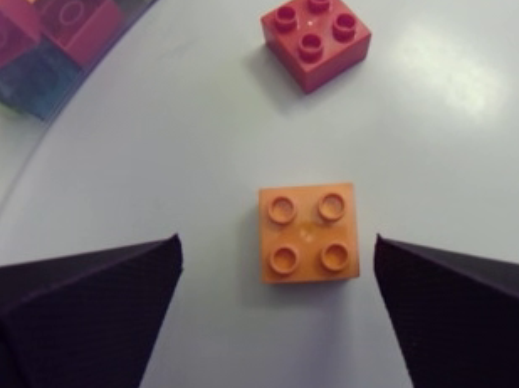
Can I get the width of the orange brick at [308, 230], in centimetres? Answer in a sentence. Answer: I'd estimate 3.1 cm.
Depth estimate for the red brick at [318, 36], please. (in centimetres) Answer in a sentence. Answer: The camera is 13.5 cm from the red brick at [318, 36].
Looking at this photo, what's the depth of the orange brick at [308, 230], in centimetres? Tell me briefly. Answer: 11.9 cm or so.
Can you measure the orange brick at [308, 230] to the red brick at [318, 36], in centimetres? Tell me briefly. Answer: Looks like 6.9 cm.
